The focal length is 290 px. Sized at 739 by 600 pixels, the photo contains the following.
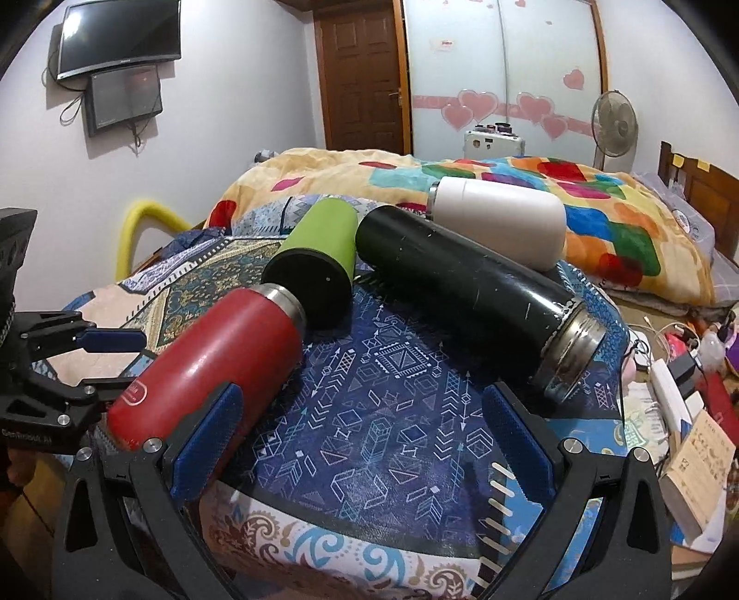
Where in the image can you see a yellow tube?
(134, 226)

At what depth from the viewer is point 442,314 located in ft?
0.590

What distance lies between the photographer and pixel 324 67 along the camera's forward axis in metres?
2.027

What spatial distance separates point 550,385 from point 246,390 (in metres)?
0.148

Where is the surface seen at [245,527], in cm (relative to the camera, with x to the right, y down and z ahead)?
(-5.4, 10.3, 9.5)

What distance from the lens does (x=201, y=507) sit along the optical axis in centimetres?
10.0

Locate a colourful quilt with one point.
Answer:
[601,208]

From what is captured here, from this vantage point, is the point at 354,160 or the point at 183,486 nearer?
the point at 183,486

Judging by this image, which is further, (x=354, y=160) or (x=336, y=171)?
(x=354, y=160)

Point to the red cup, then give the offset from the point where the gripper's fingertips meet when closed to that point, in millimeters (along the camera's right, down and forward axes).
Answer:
(217, 356), offset (-65, -14, -15)

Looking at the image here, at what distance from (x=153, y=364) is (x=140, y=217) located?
1345 millimetres

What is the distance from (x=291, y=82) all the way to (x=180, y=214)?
164.2 cm

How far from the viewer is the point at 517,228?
22.2 cm

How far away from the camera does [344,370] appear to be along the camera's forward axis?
0.176 metres

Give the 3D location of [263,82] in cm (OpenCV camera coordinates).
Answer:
(-73.1, -168.7, 156.5)

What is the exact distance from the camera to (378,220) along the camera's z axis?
0.230 meters

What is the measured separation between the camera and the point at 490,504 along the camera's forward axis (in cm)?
9.8

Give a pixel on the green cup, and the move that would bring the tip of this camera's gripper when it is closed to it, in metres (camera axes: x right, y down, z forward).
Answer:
[319, 259], offset (-0.028, -0.066, 0.049)

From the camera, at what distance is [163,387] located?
0.093 m

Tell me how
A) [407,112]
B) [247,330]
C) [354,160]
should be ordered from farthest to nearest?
[407,112], [354,160], [247,330]

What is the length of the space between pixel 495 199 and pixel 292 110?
2497 millimetres
